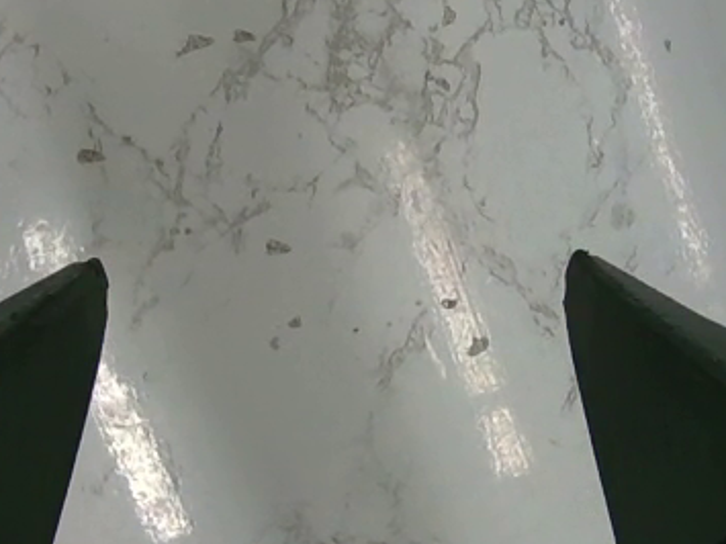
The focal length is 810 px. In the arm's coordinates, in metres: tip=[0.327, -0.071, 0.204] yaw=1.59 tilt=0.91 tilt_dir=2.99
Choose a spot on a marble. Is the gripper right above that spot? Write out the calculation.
Marble: pixel (295, 1)
Going straight down, the gripper lands at: (238, 228)
Gap right in the picture ≈ 0.024 m
Gap up in the picture ≈ 0.096 m
Picture right, in the arm's axes = (cos(yaw), sin(yaw)) = (cos(1.59), sin(1.59)) = (-0.019, 1.000)
Picture up, in the arm's axes = (-sin(yaw), cos(yaw)) = (-1.000, -0.019)
Move = gap right · picture right + gap up · picture up = 0.024 · (-0.019, 1.000) + 0.096 · (-1.000, -0.019) = (-0.096, 0.022) m
New position = tip + move = (0.327, -0.071) + (-0.096, 0.022) = (0.231, -0.049) m
Distance to move = √((-0.096)² + 0.022²) = 0.098 m
Lined up (within 0.02 m)? 0.098 ≥ 0.02, so no
